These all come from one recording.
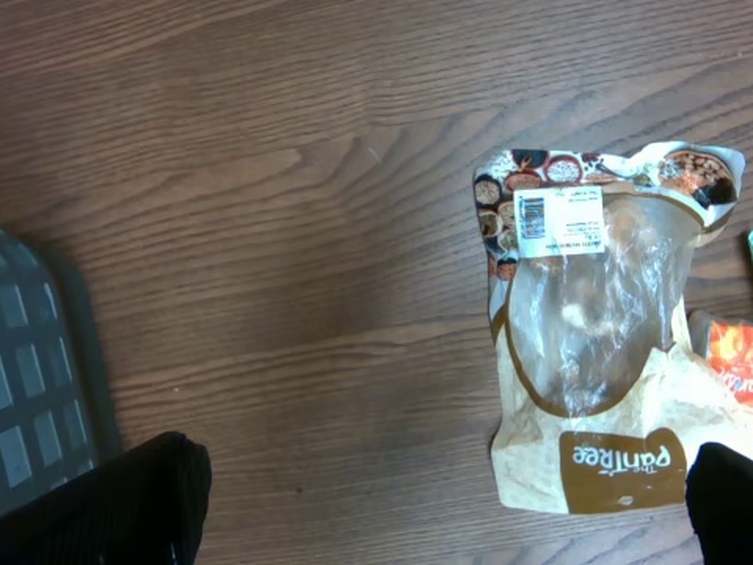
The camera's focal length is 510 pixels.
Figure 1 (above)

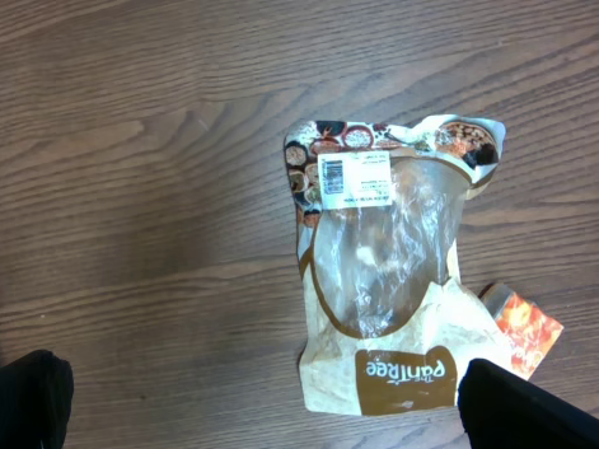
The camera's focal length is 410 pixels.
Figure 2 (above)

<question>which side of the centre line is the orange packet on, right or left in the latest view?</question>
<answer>right</answer>
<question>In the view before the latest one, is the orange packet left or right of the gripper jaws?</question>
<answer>right</answer>
